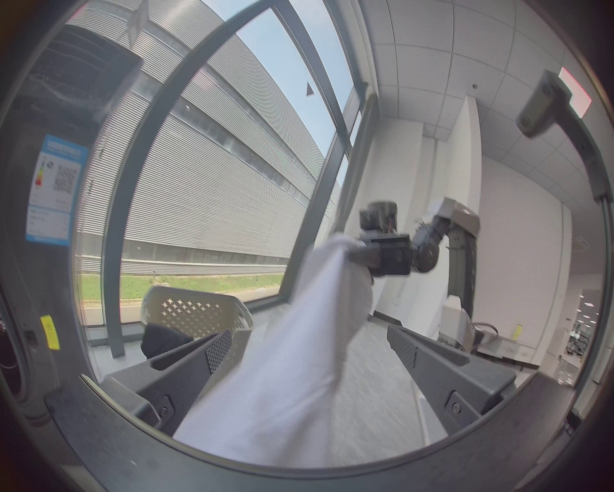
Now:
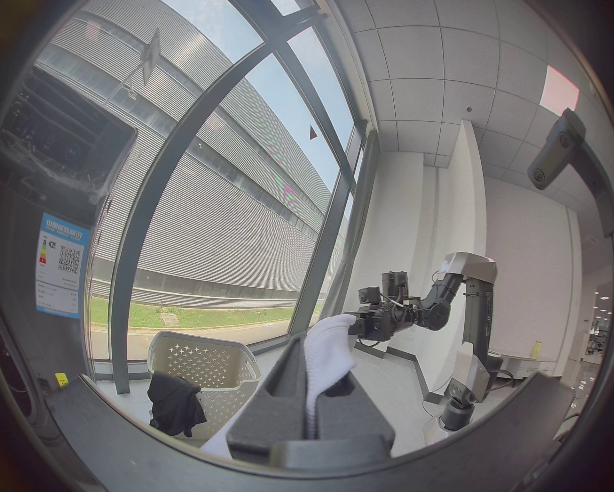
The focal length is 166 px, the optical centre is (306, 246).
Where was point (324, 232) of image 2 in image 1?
[315, 197]
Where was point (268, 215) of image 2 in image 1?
[259, 179]
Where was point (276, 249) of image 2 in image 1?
[268, 214]
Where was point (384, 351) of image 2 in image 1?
[371, 314]
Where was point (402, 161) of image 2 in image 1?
[399, 130]
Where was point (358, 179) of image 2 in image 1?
[355, 143]
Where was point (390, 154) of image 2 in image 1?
[388, 122]
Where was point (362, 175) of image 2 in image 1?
[358, 139]
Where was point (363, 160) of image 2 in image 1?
[361, 124]
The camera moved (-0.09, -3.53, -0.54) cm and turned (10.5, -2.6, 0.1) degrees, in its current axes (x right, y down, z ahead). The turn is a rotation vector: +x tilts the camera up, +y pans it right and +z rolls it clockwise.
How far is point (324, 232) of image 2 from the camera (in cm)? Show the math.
Same point in image 1: (315, 197)
Lens distortion: small
Without the rotation = (315, 197) rotated by (-10.5, 2.6, -0.1) degrees = (322, 229)
Disparity in y = 229 - 232 = -3 px, too small to triangulate
Depth ≈ 169.9 cm
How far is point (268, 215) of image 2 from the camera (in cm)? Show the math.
Same point in image 1: (259, 179)
Lens distortion: small
Without the rotation = (259, 179) rotated by (-10.5, 2.6, -0.1) degrees = (269, 213)
Disparity in y = 213 - 215 = -2 px, too small to triangulate
Depth ≈ 105.8 cm
